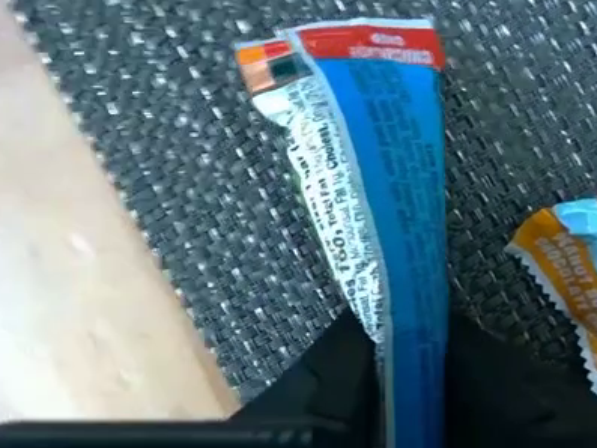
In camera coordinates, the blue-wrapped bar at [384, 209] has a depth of 9 cm.
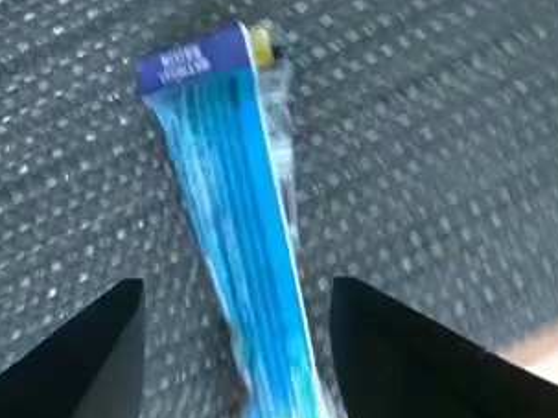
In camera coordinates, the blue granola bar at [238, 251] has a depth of 16 cm.
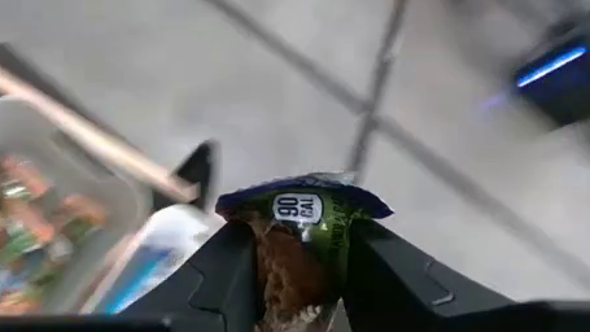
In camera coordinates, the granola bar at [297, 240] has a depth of 9 cm.
